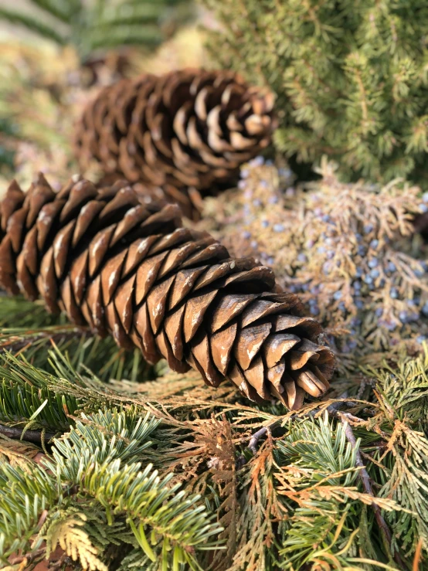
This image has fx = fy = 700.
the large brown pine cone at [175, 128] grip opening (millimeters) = 67
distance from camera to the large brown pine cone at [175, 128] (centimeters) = 40.5
